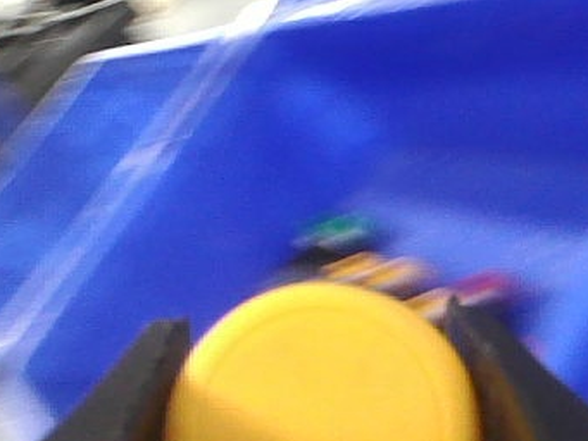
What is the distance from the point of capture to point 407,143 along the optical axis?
0.661 m

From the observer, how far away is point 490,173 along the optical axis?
56.8cm

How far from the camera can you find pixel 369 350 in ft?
0.341

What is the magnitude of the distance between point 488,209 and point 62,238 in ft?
2.357

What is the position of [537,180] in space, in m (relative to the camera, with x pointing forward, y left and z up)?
(0.527, -0.153, 0.025)

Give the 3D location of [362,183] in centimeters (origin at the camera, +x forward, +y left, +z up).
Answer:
(69.7, -5.7, 3.1)

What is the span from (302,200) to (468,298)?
0.247 m

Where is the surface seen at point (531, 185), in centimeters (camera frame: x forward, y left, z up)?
(53.0, -15.0, 2.2)

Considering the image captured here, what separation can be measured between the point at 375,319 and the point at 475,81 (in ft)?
1.453

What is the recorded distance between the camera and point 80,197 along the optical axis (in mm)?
1127

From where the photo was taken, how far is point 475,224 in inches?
21.46

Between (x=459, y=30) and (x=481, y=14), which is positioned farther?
(x=459, y=30)

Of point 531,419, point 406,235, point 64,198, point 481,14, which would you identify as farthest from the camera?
point 64,198

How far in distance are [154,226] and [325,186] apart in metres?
0.154

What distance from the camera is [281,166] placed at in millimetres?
692

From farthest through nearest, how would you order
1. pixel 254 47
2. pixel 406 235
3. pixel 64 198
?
pixel 64 198 > pixel 254 47 > pixel 406 235

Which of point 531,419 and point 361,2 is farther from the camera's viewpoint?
point 361,2

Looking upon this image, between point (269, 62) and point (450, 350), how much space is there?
58.8 cm

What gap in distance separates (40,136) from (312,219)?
53.0 centimetres

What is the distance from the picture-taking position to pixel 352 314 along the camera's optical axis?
0.106 metres

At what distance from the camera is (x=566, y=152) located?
515 mm

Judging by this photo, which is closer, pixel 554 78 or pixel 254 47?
pixel 554 78

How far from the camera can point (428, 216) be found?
0.585 meters
